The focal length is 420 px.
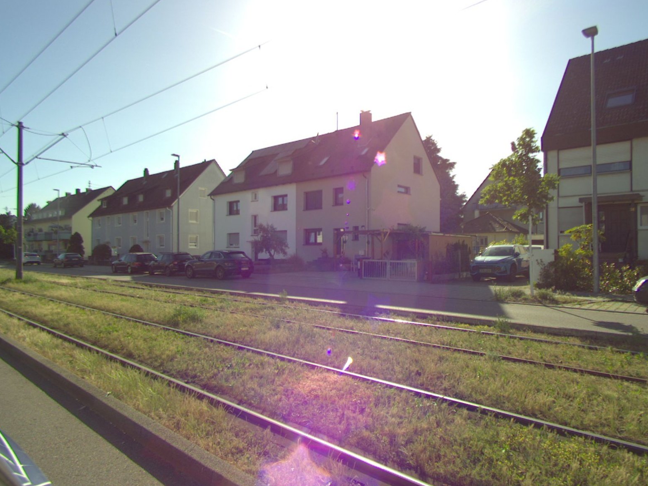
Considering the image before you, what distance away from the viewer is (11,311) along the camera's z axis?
1039 centimetres

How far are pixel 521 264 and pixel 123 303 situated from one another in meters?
16.6

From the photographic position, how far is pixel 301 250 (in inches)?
1253

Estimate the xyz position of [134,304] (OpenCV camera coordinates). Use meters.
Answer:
(-4.85, 1.52, 10.85)

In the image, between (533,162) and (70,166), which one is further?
(70,166)

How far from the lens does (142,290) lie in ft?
50.8

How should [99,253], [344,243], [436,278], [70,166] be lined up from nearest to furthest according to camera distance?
[436,278], [70,166], [344,243], [99,253]

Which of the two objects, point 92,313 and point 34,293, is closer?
point 92,313

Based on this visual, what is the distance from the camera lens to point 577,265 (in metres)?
14.2

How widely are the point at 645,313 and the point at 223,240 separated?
33.7 meters

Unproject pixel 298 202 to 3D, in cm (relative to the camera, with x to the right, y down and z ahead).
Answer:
(-191, -306, 3208)

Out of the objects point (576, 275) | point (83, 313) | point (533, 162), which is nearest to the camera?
point (83, 313)

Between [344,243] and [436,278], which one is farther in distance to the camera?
[344,243]

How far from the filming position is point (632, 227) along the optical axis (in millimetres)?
17184

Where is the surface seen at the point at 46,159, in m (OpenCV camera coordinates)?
(-13.24, -3.87, 20.34)

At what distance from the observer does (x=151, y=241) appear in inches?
1890

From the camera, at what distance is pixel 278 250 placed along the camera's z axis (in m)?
28.0

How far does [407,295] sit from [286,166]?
2247cm

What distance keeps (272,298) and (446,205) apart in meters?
43.7

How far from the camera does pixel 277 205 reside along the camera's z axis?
3493 centimetres

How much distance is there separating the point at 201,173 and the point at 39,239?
135 ft

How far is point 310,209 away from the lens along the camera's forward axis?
104ft

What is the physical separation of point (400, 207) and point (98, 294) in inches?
836
